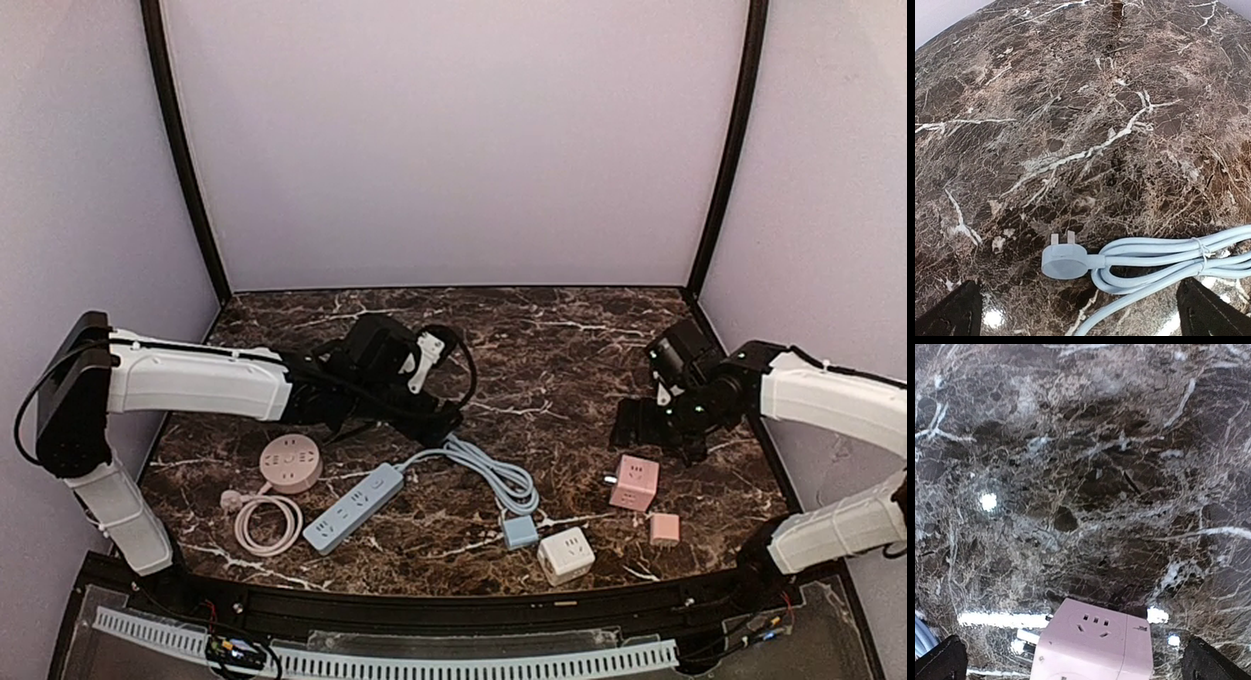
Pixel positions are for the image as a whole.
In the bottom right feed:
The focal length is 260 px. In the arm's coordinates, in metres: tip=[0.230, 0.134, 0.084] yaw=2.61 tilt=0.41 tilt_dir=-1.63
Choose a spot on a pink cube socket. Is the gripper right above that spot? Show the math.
Pink cube socket: pixel (1093, 655)
Going straight down, the gripper lands at: (1098, 592)
Gap right in the picture ≈ 0.005 m
Gap up in the picture ≈ -0.011 m
Picture right, in the arm's axes = (cos(yaw), sin(yaw)) = (cos(2.61), sin(2.61)) = (-0.862, 0.507)
Picture up, in the arm's axes = (-sin(yaw), cos(yaw)) = (-0.507, -0.862)
Move = gap right × picture right + gap up × picture up = 0.005 × (-0.862, 0.507) + (-0.011) × (-0.507, -0.862) = (0.001, 0.012) m
New position = tip + move = (0.230, 0.134) + (0.001, 0.012) = (0.231, 0.146) m
Length of the move = √(0.001² + 0.012²) = 0.012 m
Lined up (within 0.02 m)? 0.012 < 0.02, so yes
